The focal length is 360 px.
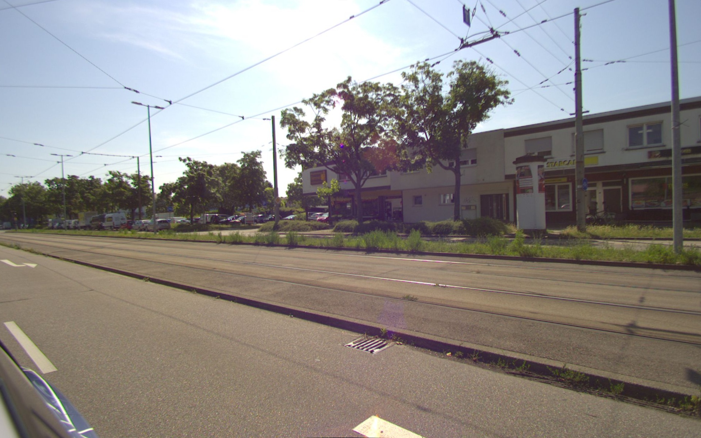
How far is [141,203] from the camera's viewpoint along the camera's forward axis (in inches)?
2357

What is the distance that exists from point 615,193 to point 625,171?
187 cm

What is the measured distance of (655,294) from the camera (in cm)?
575

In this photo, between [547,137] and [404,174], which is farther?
[404,174]

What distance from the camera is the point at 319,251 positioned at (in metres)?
14.4

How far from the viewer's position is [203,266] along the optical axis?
11465mm

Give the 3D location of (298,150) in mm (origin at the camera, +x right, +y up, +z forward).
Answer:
(-3435, 4797, 26551)

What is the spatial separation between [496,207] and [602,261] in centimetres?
2183

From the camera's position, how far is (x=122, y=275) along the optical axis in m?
10.8

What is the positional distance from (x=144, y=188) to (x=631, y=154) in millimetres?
60249

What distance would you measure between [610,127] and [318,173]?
25.5m

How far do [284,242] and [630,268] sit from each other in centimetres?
1269

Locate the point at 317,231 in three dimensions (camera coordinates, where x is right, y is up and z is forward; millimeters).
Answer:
(-2305, -1143, 30113)

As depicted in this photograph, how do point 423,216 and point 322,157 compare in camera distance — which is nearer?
point 322,157

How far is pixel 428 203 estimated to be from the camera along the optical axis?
33053 mm

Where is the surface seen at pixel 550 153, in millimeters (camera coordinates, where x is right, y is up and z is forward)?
(14202, 4338, 25204)

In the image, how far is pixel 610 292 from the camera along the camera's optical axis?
6.05 metres

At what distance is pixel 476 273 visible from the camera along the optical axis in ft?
27.3

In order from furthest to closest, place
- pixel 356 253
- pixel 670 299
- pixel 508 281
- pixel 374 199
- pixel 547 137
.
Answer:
pixel 374 199 > pixel 547 137 > pixel 356 253 > pixel 508 281 > pixel 670 299

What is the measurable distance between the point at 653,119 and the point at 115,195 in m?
66.7

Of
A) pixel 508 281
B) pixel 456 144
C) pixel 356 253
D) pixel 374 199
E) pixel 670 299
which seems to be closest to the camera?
pixel 670 299

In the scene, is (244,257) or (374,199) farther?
(374,199)

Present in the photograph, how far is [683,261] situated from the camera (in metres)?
7.85
